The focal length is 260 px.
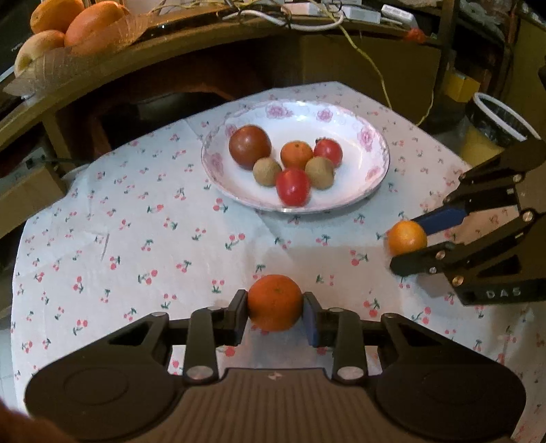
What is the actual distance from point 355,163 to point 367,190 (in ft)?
0.223

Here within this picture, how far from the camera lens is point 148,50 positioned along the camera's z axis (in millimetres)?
237

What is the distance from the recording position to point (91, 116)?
0.994 feet

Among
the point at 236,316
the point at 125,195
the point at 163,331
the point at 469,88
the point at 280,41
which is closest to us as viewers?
the point at 163,331

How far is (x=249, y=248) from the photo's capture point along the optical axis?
20.4 cm

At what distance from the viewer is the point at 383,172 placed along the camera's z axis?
0.204 meters

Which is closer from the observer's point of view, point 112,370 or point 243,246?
point 112,370

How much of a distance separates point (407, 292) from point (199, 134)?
29.9 centimetres

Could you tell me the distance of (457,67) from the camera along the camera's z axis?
2.458 feet

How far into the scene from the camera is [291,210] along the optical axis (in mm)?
185

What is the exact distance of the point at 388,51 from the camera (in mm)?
410

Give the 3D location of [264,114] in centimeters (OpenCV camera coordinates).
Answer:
(-1.0, -13.0, 29.2)

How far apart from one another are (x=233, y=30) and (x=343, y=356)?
0.381m

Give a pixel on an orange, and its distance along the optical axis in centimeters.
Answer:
[274, 303], 13.9 centimeters

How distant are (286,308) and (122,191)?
230mm

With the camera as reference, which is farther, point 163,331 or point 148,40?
point 148,40

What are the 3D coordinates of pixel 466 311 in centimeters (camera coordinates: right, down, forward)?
(15.6, 6.9, 15.2)

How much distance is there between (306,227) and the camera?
214mm
